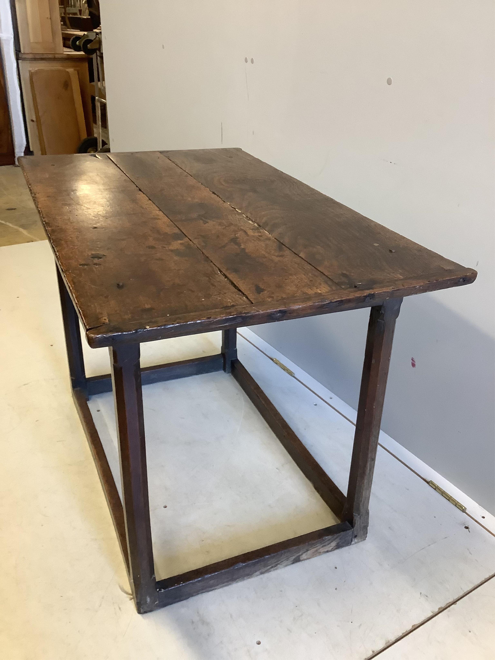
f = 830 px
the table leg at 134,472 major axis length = 0.66 m
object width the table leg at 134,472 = 0.06 m
